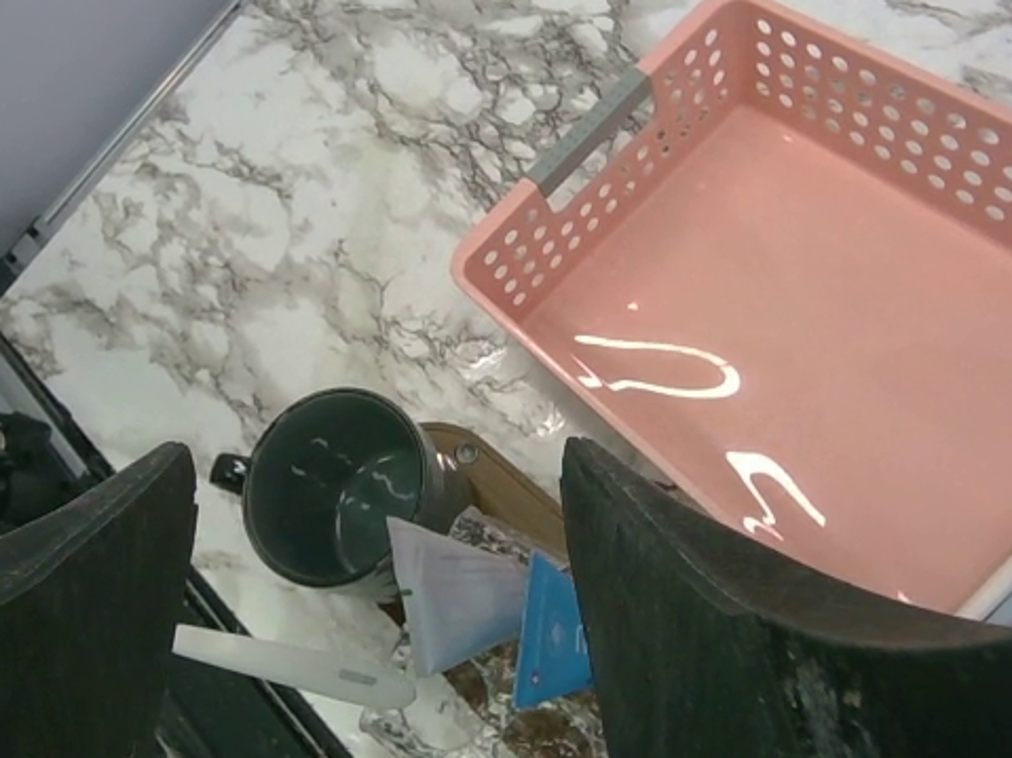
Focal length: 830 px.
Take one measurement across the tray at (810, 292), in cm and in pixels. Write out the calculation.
Actual size ≈ 21.6 cm
Edges: (674, 477), (1000, 108)
Apparent size = √((1000 - 674)² + (477 - 108)²) = 492 px
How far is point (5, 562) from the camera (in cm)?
9.2
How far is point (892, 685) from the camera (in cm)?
4.7
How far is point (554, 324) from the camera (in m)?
0.48
